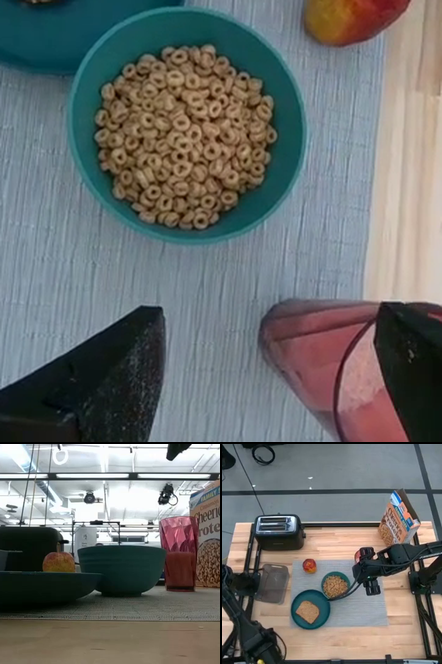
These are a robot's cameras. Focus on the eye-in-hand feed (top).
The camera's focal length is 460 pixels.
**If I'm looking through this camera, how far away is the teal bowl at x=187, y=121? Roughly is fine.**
30 cm

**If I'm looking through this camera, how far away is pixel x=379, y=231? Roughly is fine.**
40 cm

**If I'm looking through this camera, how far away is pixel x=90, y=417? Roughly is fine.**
6 cm

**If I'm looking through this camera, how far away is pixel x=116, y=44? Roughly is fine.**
29 cm

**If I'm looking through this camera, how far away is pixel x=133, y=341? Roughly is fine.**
8 cm

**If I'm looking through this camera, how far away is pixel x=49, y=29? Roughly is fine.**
33 cm

